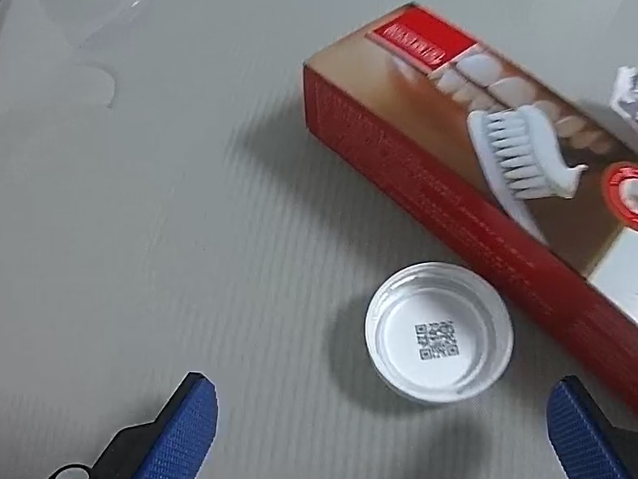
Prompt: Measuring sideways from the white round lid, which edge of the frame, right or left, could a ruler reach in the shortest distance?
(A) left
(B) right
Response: B

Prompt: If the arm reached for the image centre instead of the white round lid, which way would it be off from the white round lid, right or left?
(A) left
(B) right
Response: A

